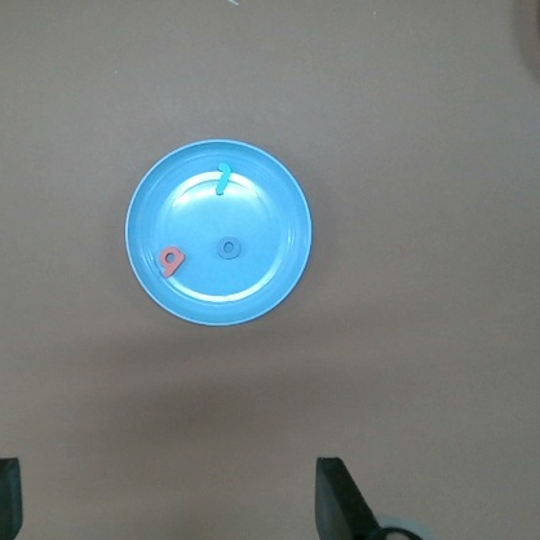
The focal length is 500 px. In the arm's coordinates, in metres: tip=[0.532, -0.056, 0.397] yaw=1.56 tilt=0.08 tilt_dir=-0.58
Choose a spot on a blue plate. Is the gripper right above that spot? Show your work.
Blue plate: at (218, 225)
Going straight down, the gripper lands at: (207, 280)
Offset right in the picture ≈ 0.012 m
Offset up in the picture ≈ 0.061 m
Picture right, in the arm's axes = (cos(yaw), sin(yaw)) = (cos(1.56), sin(1.56)) = (0.011, 1.000)
Picture up, in the arm's axes = (-sin(yaw), cos(yaw)) = (-1.000, 0.011)
Move = offset right · picture right + offset up · picture up = 0.012 · (0.011, 1.000) + 0.061 · (-1.000, 0.011) = (-0.061, 0.013) m
Target = tip + move = (0.532, -0.056) + (-0.061, 0.013) = (0.471, -0.043) m
Distance to move = √((-0.061)² + 0.013²) = 0.062 m
Lined up (within 0.02 m)? 0.062 ≥ 0.02, so no
